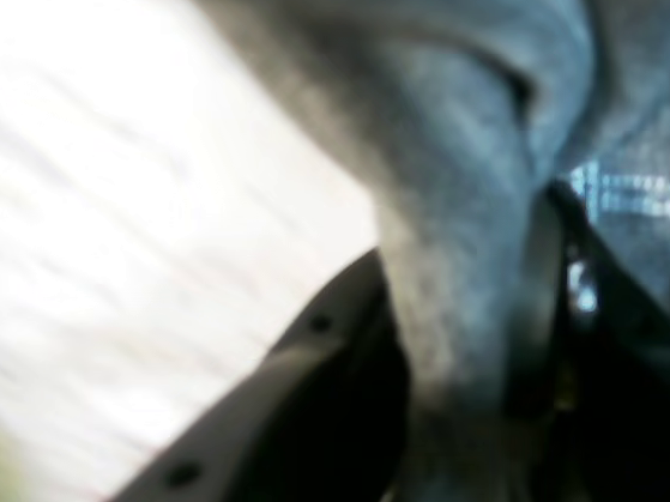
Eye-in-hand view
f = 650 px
Operator: Which has the lower depth value, the surface at (521, 272) or the surface at (17, 76)? Reply in plain English.
Robot: The surface at (521, 272), I think.
Operator: What's the 3D distance the surface at (625, 303) to the surface at (290, 272)? Reply in plain English.
Robot: About 97 millimetres.
Operator: Estimate depth: the surface at (625, 303). Reply in plain English.
Robot: Its depth is about 83 millimetres.
Operator: Report the point-to-point distance between the surface at (89, 37) and the surface at (40, 234). Reply in plain English.
Robot: Somewhere around 66 millimetres.
Operator: Tell me the distance between the surface at (521, 272) and the surface at (17, 76). Reply in plain English.
Robot: Roughly 140 millimetres in a straight line.
Operator: Depth to the surface at (40, 234), please. Reply in plain English.
Robot: It's about 205 millimetres away.
Operator: the depth at the surface at (290, 272)? Reply in plain English.
Robot: Depth: 167 millimetres.
Operator: Say the depth of the surface at (89, 37). Reply in plain English.
Robot: Roughly 162 millimetres from the viewpoint.
